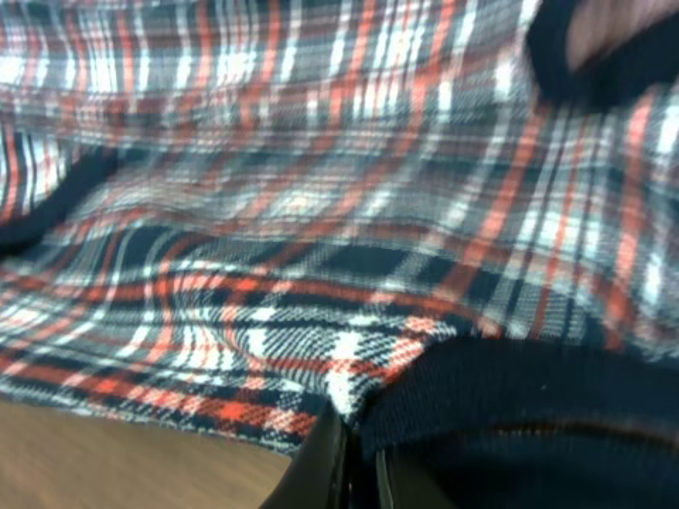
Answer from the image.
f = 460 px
What's the depth of the spot at column 99, row 439 in this frame? Measure in millimetres. 257 millimeters.
distance camera the spot at column 27, row 453
Measure in millimetres. Maybe 278 millimeters.
Is the spot at column 77, row 477 more remote from the camera than the spot at column 334, row 477? Yes
Give me the depth of the spot at column 328, row 465. Measure in millimetres. Around 65 millimeters.
Calculate the distance from the spot at column 99, row 439 to the spot at column 77, row 477. Measure in millimetres. Close to 27 millimeters.
Judge whether the spot at column 330, row 480 lies more than 150 millimeters away from the camera. No
